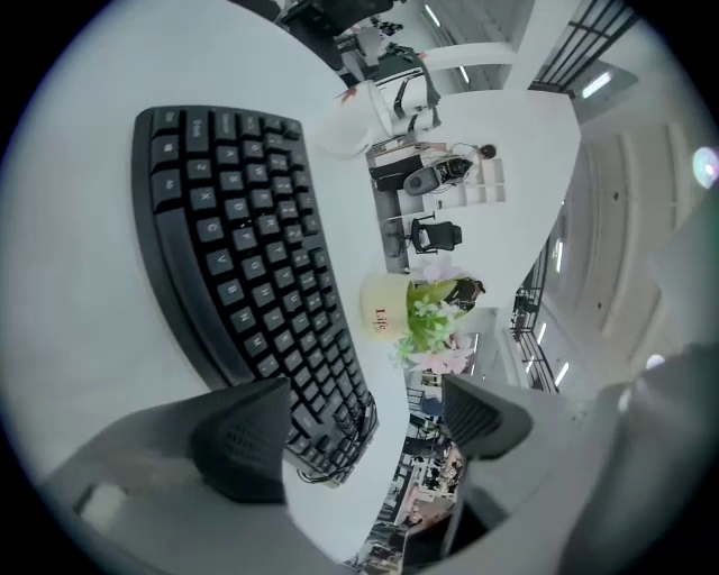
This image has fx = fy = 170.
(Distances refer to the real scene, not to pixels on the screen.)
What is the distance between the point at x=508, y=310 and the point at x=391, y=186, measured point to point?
about 409 centimetres

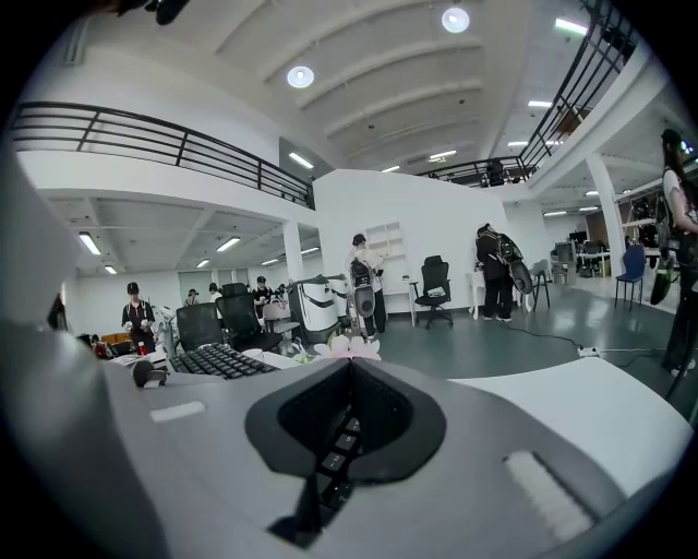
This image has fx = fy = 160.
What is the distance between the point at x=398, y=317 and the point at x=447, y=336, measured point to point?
about 120 centimetres

